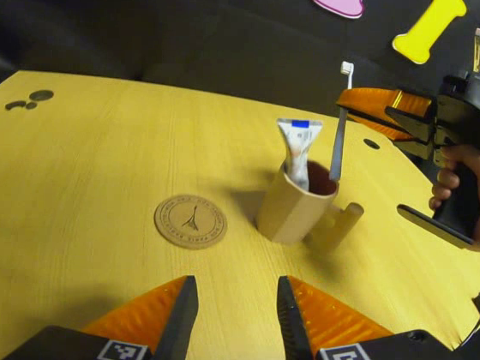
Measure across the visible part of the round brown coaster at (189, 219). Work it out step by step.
True size ≈ 8.8 cm
Edges: (156, 210), (224, 232)
Size in pixels = √((224 - 156)² + (232 - 210)²) = 71 px
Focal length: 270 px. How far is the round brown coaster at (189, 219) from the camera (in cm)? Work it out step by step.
Distance = focal length · true size / size in pixels = 270 · 8.8 / 71 = 33.5 cm
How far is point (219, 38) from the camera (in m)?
0.524
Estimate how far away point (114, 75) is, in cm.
55.1
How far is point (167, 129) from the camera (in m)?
0.474
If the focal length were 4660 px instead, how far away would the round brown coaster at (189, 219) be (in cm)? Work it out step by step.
Distance = focal length · true size / size in pixels = 4660 · 8.8 / 71 = 577.6 cm
